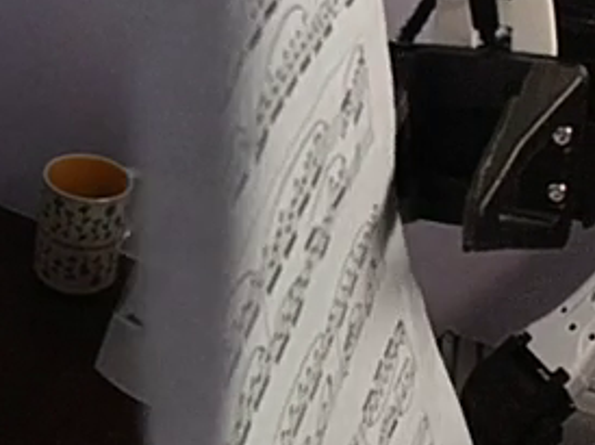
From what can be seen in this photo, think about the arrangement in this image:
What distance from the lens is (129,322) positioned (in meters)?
0.607

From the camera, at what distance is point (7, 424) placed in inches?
21.69

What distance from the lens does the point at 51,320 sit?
26.35 inches

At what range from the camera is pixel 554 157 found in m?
0.238

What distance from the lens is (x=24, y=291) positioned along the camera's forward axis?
69.4cm

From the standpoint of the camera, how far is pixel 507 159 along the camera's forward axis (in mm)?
211

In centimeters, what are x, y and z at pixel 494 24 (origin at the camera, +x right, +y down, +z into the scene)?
(7.5, -7.2, 26.1)

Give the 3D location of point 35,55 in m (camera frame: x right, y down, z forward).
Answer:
(-0.300, -0.192, 0.789)

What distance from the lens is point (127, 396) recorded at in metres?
0.620

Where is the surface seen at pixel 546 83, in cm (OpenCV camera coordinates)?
(8.3, -4.4, 22.9)

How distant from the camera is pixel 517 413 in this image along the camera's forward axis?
0.542 m

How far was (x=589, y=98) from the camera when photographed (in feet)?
0.838
